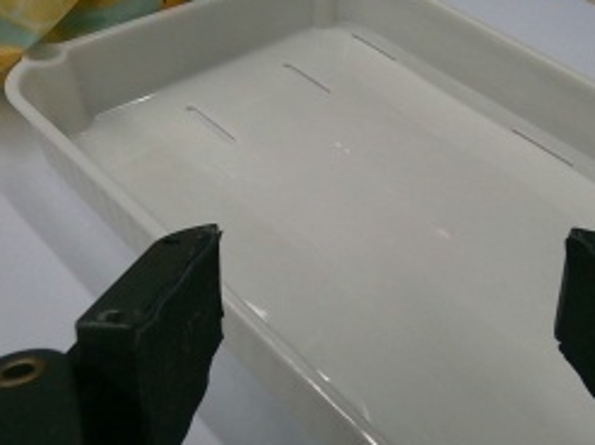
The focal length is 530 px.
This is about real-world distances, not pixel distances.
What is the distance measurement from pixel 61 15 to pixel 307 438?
19.1 centimetres

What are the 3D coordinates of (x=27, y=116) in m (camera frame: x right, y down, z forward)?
(-0.095, -0.037, 0.192)

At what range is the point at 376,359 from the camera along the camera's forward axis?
0.585 feet

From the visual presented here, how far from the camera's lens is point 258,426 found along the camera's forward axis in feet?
0.535

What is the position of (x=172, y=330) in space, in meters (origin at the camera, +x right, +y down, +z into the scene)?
(-0.018, 0.016, 0.078)

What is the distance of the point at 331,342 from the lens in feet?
0.598

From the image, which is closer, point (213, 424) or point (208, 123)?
point (213, 424)

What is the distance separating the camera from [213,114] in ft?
0.850

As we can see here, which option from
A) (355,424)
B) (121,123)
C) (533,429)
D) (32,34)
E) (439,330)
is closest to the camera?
(355,424)

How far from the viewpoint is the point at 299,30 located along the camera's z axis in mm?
313

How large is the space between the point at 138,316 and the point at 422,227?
166 millimetres

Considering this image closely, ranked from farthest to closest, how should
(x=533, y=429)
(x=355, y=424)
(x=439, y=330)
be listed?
(x=439, y=330), (x=533, y=429), (x=355, y=424)

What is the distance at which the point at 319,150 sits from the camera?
247 mm

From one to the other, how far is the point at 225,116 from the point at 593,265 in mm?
202

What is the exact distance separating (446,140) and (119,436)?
22.2 cm

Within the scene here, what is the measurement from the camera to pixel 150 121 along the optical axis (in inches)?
9.98

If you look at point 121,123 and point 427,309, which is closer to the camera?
point 427,309

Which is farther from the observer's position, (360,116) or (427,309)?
(360,116)

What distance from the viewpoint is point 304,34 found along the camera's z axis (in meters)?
0.314

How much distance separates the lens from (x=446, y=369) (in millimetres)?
177

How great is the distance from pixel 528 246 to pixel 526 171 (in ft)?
0.161

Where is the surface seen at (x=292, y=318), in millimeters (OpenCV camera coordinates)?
(-1, 34, 188)

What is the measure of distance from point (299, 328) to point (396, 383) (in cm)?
3.8
